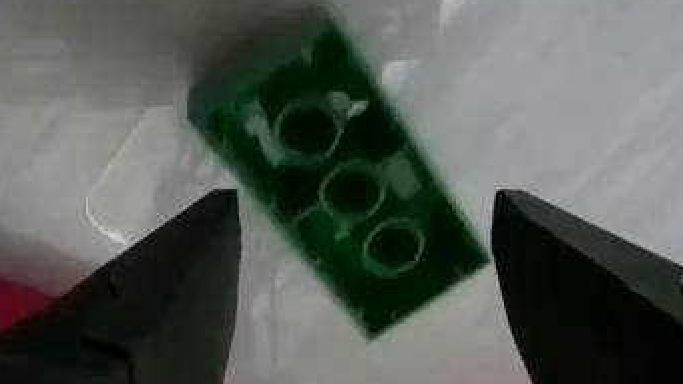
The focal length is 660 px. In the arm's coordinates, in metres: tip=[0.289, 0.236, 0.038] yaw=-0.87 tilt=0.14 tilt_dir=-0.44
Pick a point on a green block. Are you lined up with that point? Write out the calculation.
Green block: pixel (294, 117)
Going straight down, the gripper lands at: (350, 186)
Offset right in the picture ≈ -0.010 m
Offset up in the picture ≈ 0.014 m
Picture right, in the arm's axes = (cos(yaw), sin(yaw)) = (cos(-0.87), sin(-0.87)) = (0.645, -0.764)
Picture up, in the arm's axes = (-sin(yaw), cos(yaw)) = (0.764, 0.645)
Move = offset right × picture right + offset up × picture up = -0.010 × (0.645, -0.764) + 0.014 × (0.764, 0.645) = (0.004, 0.017) m
Goal = tip + move = (0.289, 0.236) + (0.004, 0.017) = (0.293, 0.253) m
Length of the move = √(0.004² + 0.017²) = 0.017 m
Lined up (within 0.02 m)? 0.017 < 0.02, so yes
